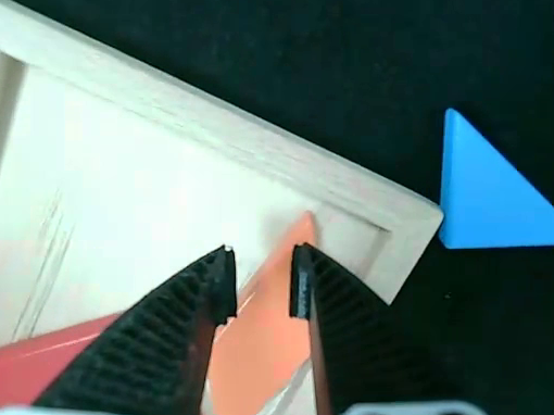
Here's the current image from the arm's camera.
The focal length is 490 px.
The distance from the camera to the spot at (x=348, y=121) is 12.2 cm.
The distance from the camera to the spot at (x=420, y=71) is 11.8 cm.
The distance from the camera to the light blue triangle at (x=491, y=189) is 11.9 cm.
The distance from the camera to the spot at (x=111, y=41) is 11.9 cm.
